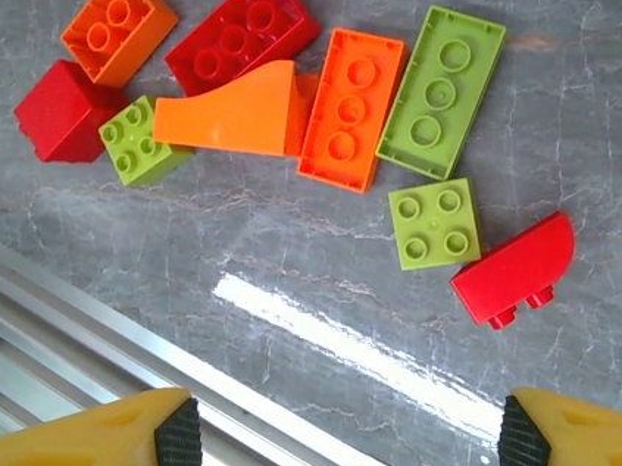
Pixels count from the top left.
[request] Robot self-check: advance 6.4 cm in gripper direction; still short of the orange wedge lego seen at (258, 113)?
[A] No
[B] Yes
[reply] B
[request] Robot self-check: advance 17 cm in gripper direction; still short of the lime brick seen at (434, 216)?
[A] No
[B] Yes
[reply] A
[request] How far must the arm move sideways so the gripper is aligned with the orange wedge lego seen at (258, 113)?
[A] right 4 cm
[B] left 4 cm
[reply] B
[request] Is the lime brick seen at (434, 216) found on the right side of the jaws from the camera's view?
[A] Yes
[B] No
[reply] A
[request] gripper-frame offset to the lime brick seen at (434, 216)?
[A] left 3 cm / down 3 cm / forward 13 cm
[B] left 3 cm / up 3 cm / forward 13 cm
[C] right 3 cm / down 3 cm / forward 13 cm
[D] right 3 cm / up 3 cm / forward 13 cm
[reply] C
